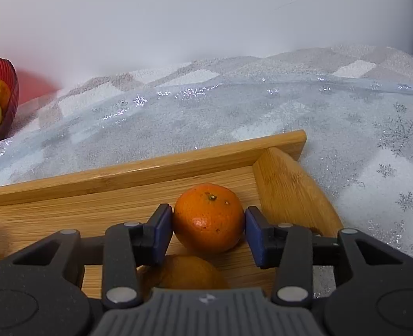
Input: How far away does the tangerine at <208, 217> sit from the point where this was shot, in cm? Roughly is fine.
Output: 14cm
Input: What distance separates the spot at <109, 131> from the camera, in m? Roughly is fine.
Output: 0.32m
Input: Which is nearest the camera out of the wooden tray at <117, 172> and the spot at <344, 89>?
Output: the wooden tray at <117, 172>
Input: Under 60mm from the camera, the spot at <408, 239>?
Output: no
